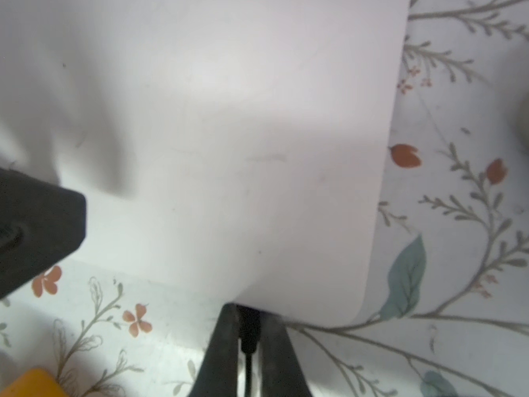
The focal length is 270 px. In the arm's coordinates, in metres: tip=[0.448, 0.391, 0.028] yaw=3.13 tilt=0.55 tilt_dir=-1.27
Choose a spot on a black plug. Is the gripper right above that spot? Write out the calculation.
Black plug: at (249, 329)
Where the gripper would land: (252, 318)
Error right in the picture: about -0.002 m
Error up in the picture: about -0.004 m
Picture right, in the arm's axes = (cos(yaw), sin(yaw)) = (cos(3.13), sin(3.13)) = (-1.000, 0.012)
Picture up, in the arm's axes = (-sin(yaw), cos(yaw)) = (-0.012, -1.000)
Move = error right * picture right + error up * picture up = -0.002 * (-1.000, 0.012) + (-0.004) * (-0.012, -1.000) = (0.002, 0.004) m
New position = tip + move = (0.448, 0.391) + (0.002, 0.004) = (0.450, 0.395) m
Length of the move = sqrt(0.002^2 + 0.004^2) = 0.004 m
Lined up (within 0.02 m)? 0.004 < 0.02, so yes
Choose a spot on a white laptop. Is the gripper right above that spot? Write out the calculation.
White laptop: at (201, 81)
Where the gripper would land: (252, 318)
Error right in the picture: about -0.014 m
Error up in the picture: about 0.075 m
Picture right, in the arm's axes = (cos(yaw), sin(yaw)) = (cos(3.13), sin(3.13)) = (-1.000, 0.012)
Picture up, in the arm's axes = (-sin(yaw), cos(yaw)) = (-0.012, -1.000)
Move = error right * picture right + error up * picture up = -0.014 * (-1.000, 0.012) + 0.075 * (-0.012, -1.000) = (0.013, -0.075) m
New position = tip + move = (0.448, 0.391) + (0.013, -0.075) = (0.461, 0.316) m
Length of the move = sqrt(0.013^2 + (-0.075)^2) = 0.076 m
Lined up (within 0.02 m)? 0.076 >= 0.02, so no
